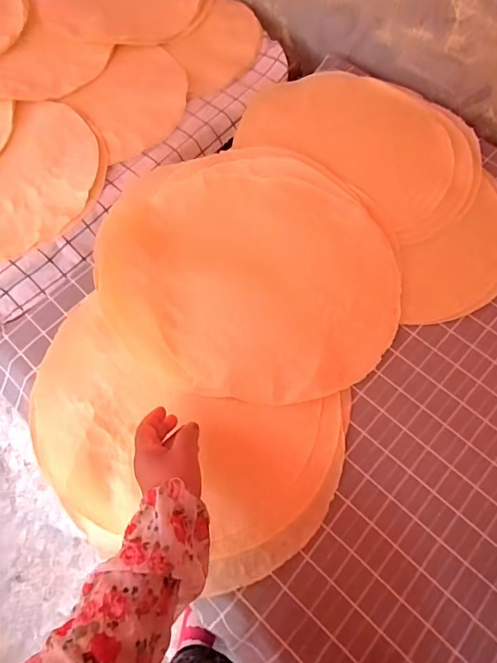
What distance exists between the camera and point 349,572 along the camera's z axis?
0.494m

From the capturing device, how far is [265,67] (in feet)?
2.802

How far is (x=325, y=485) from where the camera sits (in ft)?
1.728

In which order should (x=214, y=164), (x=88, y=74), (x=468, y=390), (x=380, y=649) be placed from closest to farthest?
(x=380, y=649), (x=468, y=390), (x=214, y=164), (x=88, y=74)

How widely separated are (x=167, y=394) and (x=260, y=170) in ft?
1.238

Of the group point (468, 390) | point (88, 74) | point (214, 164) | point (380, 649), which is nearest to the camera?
point (380, 649)

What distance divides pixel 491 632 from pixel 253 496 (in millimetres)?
287

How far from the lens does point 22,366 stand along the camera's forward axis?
0.600 m

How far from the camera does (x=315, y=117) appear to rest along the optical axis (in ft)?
2.565

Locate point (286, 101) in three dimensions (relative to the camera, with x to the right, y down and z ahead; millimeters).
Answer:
(67, -406, 778)

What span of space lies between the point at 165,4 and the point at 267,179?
54.1cm

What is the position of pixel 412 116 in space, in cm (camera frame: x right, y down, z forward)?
(28.4, -37.1, 76.0)

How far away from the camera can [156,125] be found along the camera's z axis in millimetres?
795

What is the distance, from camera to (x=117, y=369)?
1.923 feet

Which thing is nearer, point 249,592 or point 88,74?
point 249,592

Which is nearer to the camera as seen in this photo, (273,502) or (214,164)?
(273,502)

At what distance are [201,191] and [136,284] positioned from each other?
0.640ft

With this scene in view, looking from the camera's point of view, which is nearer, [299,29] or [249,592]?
[249,592]

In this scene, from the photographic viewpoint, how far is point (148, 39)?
886 millimetres

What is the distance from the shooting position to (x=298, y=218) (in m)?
0.660

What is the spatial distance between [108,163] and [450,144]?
580 millimetres

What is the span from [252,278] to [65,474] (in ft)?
1.143

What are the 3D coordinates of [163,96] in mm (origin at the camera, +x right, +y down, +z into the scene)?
(-159, -439, 823)
